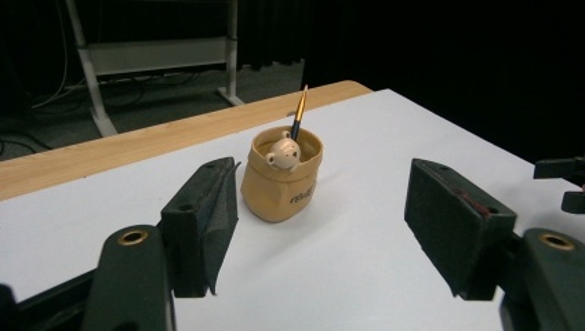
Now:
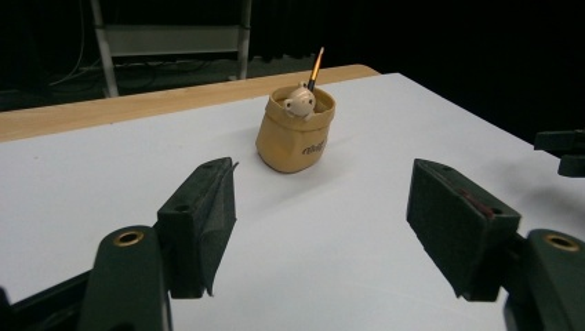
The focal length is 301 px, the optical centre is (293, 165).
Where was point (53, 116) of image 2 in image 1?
[21, 170]
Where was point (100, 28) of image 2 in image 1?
[82, 48]
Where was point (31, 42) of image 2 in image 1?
[10, 66]
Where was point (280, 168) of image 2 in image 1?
[268, 218]
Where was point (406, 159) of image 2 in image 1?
[401, 192]
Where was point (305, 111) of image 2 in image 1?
[290, 163]
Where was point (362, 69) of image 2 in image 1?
[352, 86]
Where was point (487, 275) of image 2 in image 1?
on the gripper
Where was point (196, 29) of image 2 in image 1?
[182, 43]
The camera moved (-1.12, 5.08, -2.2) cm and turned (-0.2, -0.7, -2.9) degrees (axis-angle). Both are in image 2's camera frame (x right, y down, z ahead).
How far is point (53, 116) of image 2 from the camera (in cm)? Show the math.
Same point in image 1: (21, 170)
Lens distortion: small
Without the rotation = (21, 170) rotated by (0.2, 0.7, 2.9) degrees = (28, 155)
Shift in y = 155 - 116 = 39 px
Pixels from centre = 155 - 165 = -10 px
Depth = (focal length × move down - pixels from centre × move ahead) / shift = (301 × 5.08 - (-10) × (-2.2)) / 39 = (1529.08 - 22) / 39 = 1507.08 / 39 = 38.6 cm
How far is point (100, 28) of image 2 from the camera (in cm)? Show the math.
Same point in image 1: (82, 48)
Lens distortion: small
Without the rotation = (82, 48) rotated by (0.2, 0.7, 2.9) degrees = (93, 37)
Shift in y = 37 - 28 = 9 px, too small to triangulate
Depth ≈ 132.3 cm
